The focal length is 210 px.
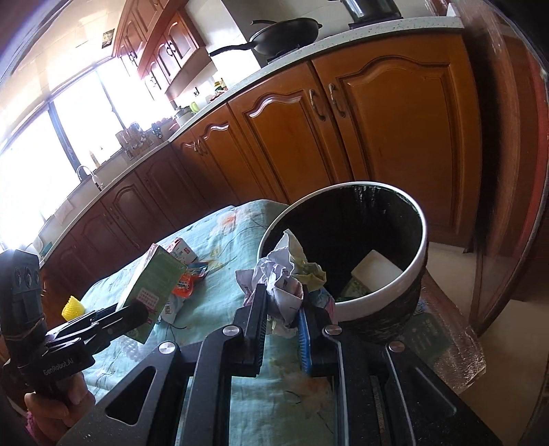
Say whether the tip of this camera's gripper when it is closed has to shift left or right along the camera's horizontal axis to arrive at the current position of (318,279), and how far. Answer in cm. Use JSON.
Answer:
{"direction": "right", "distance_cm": 2.4}

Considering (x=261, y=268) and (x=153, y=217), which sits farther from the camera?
(x=153, y=217)

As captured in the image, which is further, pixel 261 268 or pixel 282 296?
pixel 261 268

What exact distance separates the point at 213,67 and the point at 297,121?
130.5cm

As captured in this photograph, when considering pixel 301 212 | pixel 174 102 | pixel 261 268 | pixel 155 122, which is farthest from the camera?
pixel 174 102

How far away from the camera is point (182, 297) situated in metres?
0.281

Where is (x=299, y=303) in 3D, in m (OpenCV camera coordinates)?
(0.010, 0.034, 0.100)

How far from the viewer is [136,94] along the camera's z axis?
1.525 meters

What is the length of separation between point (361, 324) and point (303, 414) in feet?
0.328

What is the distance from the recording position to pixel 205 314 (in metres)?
0.246

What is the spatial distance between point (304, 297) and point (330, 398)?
0.163 m

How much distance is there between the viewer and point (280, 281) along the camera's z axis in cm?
11.3

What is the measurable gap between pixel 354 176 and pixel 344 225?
0.451m

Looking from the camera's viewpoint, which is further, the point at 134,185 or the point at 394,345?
the point at 134,185

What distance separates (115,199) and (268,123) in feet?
4.246

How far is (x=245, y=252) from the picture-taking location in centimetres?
31.0

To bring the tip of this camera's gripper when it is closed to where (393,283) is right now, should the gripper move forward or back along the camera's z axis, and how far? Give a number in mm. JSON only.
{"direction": "forward", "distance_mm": 23}

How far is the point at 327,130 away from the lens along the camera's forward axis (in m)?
0.628

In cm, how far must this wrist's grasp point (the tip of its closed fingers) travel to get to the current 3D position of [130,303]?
12.2

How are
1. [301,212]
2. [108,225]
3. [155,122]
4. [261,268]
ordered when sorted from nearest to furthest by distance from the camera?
1. [261,268]
2. [301,212]
3. [108,225]
4. [155,122]

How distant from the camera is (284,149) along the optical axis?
2.664 feet

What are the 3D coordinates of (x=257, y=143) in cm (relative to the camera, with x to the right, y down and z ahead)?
(-9.6, -41.1, 87.9)

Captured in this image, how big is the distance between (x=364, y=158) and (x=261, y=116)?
0.433 meters

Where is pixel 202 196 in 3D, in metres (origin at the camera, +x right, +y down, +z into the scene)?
(-0.654, -0.331, 1.712)

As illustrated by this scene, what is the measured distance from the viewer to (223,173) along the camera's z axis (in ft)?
4.080

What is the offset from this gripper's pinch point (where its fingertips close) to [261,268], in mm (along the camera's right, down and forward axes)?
(-12, -15, 6)

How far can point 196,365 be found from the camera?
62 millimetres
